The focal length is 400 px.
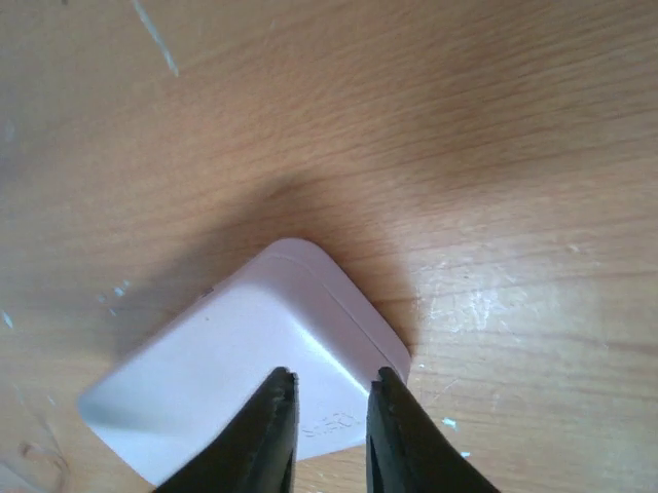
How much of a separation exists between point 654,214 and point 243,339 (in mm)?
114

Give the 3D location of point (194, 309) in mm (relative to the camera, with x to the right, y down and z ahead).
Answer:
(-43, 21, 130)

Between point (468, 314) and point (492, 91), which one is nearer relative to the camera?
point (492, 91)

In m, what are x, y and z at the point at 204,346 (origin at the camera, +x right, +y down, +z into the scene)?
(-0.041, 0.034, 0.133)

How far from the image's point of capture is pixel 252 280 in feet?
0.373

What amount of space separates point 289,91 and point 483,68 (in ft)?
0.170

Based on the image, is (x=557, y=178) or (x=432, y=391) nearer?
(x=557, y=178)

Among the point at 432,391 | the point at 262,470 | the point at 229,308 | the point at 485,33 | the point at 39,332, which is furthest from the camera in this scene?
the point at 39,332

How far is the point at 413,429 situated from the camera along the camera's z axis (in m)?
0.063

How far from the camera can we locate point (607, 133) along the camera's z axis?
0.092m

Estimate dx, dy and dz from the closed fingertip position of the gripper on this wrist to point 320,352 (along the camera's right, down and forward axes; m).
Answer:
(-0.004, -0.002, 0.020)

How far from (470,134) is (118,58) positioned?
11.2 cm

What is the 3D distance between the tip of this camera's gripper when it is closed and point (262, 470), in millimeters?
37

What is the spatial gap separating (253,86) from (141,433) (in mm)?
158

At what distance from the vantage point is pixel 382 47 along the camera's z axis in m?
0.100

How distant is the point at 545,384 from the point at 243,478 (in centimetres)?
11.3

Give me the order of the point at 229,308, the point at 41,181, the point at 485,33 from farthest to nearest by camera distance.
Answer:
the point at 41,181, the point at 229,308, the point at 485,33

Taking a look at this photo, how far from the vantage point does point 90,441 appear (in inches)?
11.26

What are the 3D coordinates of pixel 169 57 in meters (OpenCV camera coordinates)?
(-0.049, -0.058, 0.123)

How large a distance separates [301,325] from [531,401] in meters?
0.084

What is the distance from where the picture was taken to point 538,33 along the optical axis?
0.288 ft

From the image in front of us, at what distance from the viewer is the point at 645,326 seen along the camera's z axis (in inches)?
4.29

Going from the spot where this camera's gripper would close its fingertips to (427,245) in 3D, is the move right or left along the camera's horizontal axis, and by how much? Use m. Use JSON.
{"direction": "right", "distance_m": 0.028}

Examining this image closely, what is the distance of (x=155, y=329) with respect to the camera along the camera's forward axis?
192 millimetres

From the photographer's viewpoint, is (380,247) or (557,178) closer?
(557,178)

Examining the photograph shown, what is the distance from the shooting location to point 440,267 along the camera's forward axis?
123 mm

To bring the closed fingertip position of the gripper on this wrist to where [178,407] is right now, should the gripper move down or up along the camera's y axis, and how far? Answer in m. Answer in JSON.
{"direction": "down", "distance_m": 0.031}
